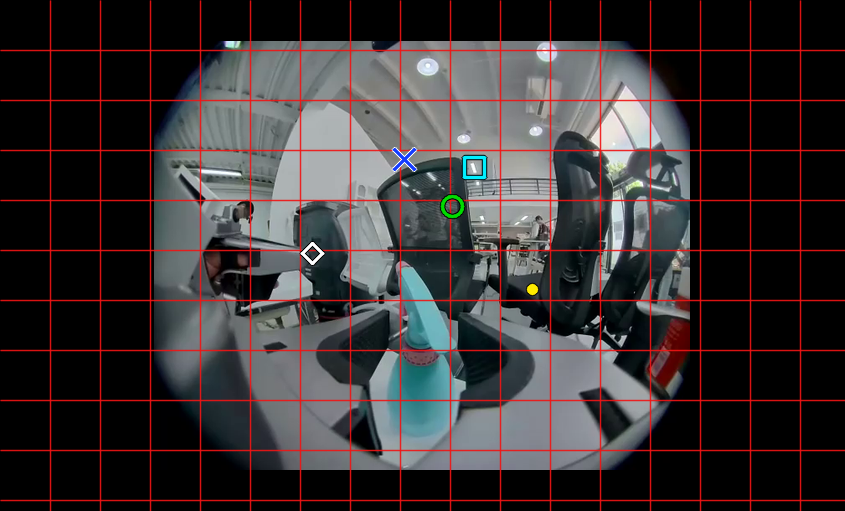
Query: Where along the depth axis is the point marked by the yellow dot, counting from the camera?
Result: 0.43 m
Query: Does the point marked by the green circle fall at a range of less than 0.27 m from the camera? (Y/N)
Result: N
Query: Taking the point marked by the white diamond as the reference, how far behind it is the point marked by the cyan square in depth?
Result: 3.67 m
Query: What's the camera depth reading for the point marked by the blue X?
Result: 5.60 m
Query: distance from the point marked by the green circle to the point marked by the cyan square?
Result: 5.72 m
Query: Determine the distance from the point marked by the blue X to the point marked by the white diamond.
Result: 6.71 m
